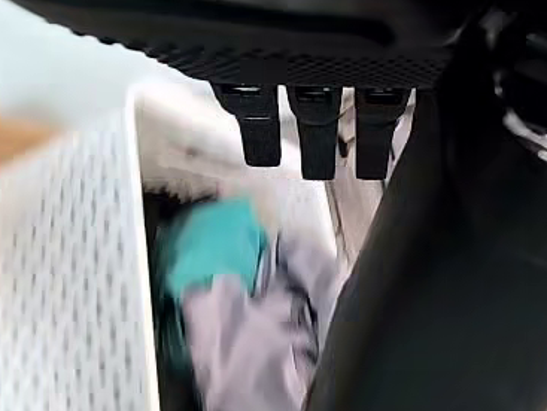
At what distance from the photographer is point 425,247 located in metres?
0.064

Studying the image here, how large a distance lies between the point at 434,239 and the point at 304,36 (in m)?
0.035

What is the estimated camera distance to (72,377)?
27.3cm

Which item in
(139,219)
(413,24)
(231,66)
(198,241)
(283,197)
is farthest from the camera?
(283,197)

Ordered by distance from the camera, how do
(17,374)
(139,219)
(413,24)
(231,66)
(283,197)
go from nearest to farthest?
(413,24), (231,66), (139,219), (17,374), (283,197)

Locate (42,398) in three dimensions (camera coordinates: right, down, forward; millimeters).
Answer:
(-124, 105, 285)

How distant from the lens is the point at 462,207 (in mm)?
58

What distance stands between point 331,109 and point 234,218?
0.250m

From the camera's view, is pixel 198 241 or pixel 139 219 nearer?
pixel 139 219

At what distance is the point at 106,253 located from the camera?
10.54 inches

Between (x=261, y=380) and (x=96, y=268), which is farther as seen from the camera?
(x=261, y=380)

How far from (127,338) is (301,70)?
213 millimetres

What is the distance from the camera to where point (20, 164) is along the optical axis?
1.047 ft

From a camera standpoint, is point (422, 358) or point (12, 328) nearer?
point (422, 358)

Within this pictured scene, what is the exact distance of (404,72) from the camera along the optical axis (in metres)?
0.074

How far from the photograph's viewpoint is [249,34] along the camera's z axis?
0.211 feet

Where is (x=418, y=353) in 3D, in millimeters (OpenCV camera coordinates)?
(23, 23, 70)

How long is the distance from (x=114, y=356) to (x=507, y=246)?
0.241 meters

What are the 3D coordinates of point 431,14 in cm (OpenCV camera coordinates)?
(2.0, -2.5, 5.4)

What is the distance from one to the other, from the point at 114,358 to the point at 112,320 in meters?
0.019

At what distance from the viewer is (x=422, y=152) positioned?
0.209ft

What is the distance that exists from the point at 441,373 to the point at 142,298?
0.668 ft

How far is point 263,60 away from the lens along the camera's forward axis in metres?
0.074
